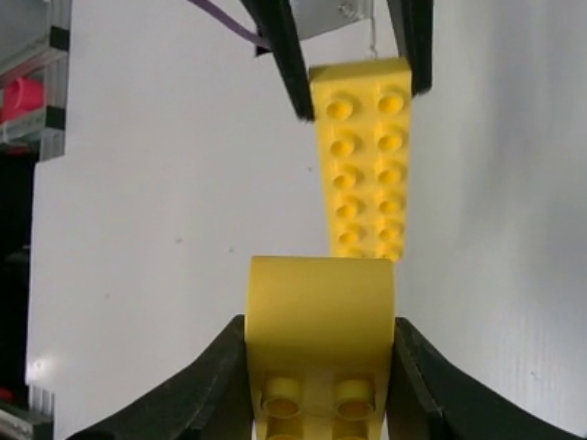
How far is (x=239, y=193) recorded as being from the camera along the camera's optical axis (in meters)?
0.522

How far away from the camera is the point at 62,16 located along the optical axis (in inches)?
32.29

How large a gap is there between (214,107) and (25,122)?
1.302 feet

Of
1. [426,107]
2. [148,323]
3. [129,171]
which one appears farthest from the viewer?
[129,171]

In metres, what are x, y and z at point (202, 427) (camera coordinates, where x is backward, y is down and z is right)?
(-0.080, 0.029, -0.013)

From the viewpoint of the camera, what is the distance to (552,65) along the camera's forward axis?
335mm

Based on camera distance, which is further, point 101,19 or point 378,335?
point 101,19

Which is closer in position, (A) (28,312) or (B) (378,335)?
(B) (378,335)

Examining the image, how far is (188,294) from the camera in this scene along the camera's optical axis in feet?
1.850

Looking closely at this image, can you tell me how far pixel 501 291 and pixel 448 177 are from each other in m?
0.083

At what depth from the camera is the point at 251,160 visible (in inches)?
20.26

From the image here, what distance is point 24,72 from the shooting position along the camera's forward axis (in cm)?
86.3

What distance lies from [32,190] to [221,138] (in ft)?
1.597

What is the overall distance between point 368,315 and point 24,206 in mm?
931

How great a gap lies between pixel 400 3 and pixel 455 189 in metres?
0.230

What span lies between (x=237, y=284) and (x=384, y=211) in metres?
0.342

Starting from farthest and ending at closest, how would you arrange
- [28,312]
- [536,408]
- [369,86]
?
[28,312] > [536,408] > [369,86]

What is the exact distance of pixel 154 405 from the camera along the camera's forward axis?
0.090 meters

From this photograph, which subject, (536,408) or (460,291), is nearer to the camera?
(536,408)

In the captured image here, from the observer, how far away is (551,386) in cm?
31.8

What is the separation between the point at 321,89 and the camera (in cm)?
17.0

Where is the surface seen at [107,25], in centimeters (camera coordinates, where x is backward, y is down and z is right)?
(-72.9, -23.8, -22.6)

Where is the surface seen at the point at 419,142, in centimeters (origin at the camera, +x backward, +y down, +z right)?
(-39.6, -5.3, 8.7)
